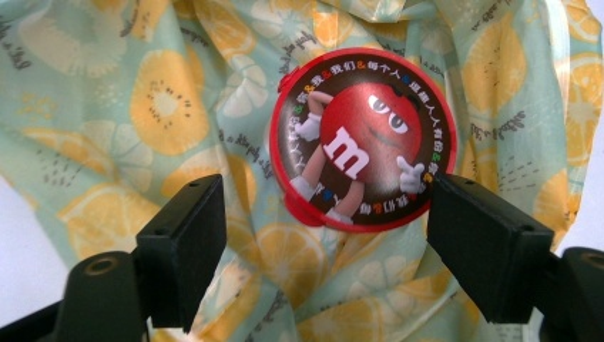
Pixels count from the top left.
How far into the scene is point <60, 80>, counting from the camera (centimeters)?
13.6
Okay, point <56, 60> versus point <355, 120>: which one's closer to the camera?
point <355, 120>
Point <523, 200> is how far from the camera (centimeters)?
13.0
In this photo, does point <188, 106> lie less than 25 cm from the point the shot was taken from? Reply YES or NO.
YES
Work out how far point <436, 217> is from the camera's viewpoint. (Unit: centimeters)
8.9
